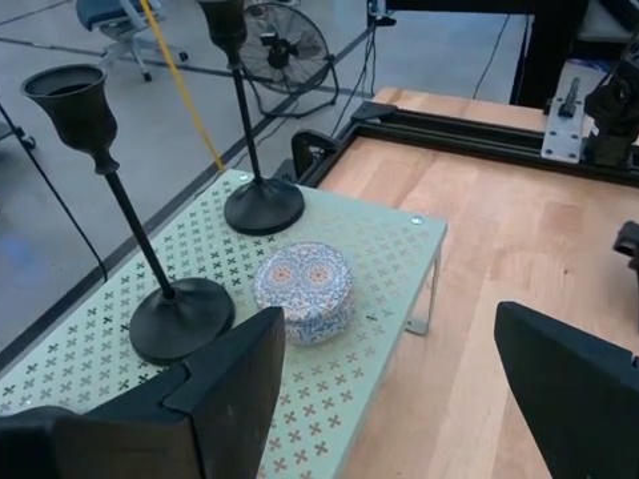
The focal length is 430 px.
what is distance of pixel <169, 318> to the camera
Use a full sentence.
The scene depth at pixel <169, 318> is 28.1cm.
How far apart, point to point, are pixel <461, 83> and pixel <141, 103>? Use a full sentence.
Pixel <141, 103> lies at a distance from pixel <461, 83> of about 204.4cm.
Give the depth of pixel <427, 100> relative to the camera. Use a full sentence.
From where the picture was taken, pixel <427, 100> is about 76.2cm away.
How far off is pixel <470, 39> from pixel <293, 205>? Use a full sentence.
Between pixel <293, 205> and pixel <470, 39>, the distance is 333.8cm.
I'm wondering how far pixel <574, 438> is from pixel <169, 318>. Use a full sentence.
The real-world distance between pixel <169, 318> and pixel <574, 438> is approximately 25.2cm.
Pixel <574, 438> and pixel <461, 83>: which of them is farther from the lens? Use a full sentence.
Of pixel <574, 438> and pixel <461, 83>, the one sitting further away is pixel <461, 83>.
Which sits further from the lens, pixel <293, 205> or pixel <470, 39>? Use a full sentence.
Of the two, pixel <470, 39> and pixel <293, 205>, the farther is pixel <470, 39>.
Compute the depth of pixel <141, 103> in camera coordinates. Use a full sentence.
The scene depth at pixel <141, 103> is 285.7cm.
